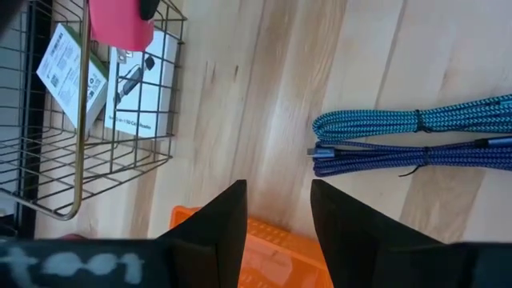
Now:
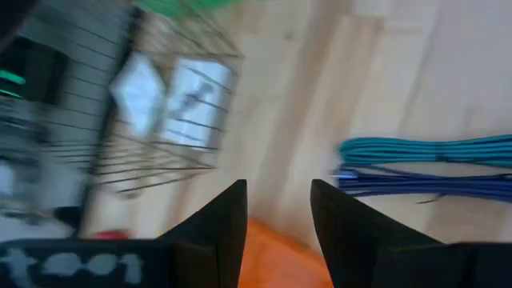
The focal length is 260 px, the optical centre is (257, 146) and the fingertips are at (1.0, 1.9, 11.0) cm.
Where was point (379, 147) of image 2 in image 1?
[357, 121]
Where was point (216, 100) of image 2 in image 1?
[161, 78]
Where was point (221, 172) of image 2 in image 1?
[182, 161]
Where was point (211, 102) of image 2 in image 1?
[156, 81]
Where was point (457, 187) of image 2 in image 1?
[439, 158]
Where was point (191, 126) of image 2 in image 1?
[141, 113]
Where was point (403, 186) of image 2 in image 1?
[383, 161]
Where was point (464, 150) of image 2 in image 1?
[446, 117]
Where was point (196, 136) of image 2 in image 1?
[147, 123]
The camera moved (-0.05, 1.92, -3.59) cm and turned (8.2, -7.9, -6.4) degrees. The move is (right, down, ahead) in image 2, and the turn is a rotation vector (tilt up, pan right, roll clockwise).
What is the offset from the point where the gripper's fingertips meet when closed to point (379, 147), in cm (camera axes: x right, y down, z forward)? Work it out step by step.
Match in image 1: (357, 121)
Lens distortion: small
Without the rotation = (357, 121) rotated by (-8.2, 7.9, 6.4) degrees = (401, 172)
Shift in y = 172 − 147 = 25 px
Pixels from centre = 172 − 146 = 26 px
Depth = (focal length × move down − pixels from centre × move ahead) ÷ shift = (260 × 1.92 − 26 × (-3.59)) ÷ 25 = (499.2 − (-93.34)) ÷ 25 = 592.54 ÷ 25 = 23.7 cm
Right of the camera = (x − centre x) × depth ÷ focal length = (379 − 257) × 23.7 ÷ 260 = 11.1 cm
Down from the camera = (y − centre y) × depth ÷ focal length = (147 − 146) × 23.7 ÷ 260 = 0.1 cm
From the fingertips = (right, down, depth) − fingertips = (11.1, 0.1, 23.7) − (1.0, 1.9, 11.0) = (10.1, -1.8, 12.7) cm
If I closed now, would that point be between the fingertips? no
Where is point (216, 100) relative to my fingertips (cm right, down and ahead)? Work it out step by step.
Match in image 1: (161, 78)
Lens distortion: small
Without the rotation = (161, 78) rotated by (-8.2, 7.9, 6.4) degrees = (208, 111)
Shift in y = 111 − 100 = 11 px
Pixels from centre = 111 − 146 = -35 px
Depth = (focal length × move down − pixels from centre × move ahead) ÷ shift = (260 × 1.92 − (-35) × (-3.59)) ÷ 11 = (499.2 − 125.65) ÷ 11 = 373.55 ÷ 11 = 34.0 cm
Right of the camera = (x − centre x) × depth ÷ focal length = (216 − 257) × 34.0 ÷ 260 = -5.4 cm
Down from the camera = (y − centre y) × depth ÷ focal length = (100 − 146) × 34.0 ÷ 260 = -6.0 cm
From the fingertips = (right, down, depth) − fingertips = (-5.4, -6.0, 34.0) − (1.0, 1.9, 11.0) = (-6.4, -7.9, 23.0) cm
If I closed now, would that point be between the fingertips? no
